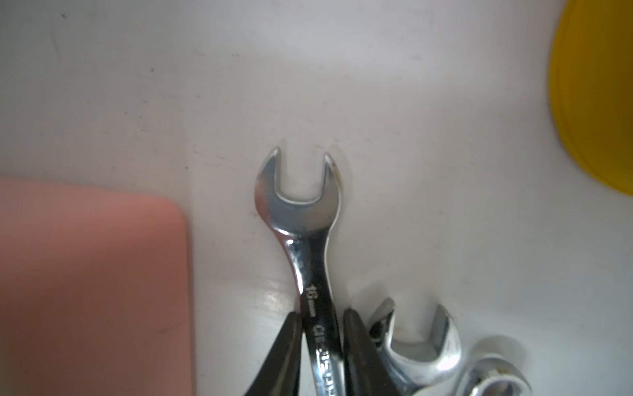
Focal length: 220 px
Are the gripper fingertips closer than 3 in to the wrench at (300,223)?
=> yes
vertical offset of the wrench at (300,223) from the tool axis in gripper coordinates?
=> 1.6 in up
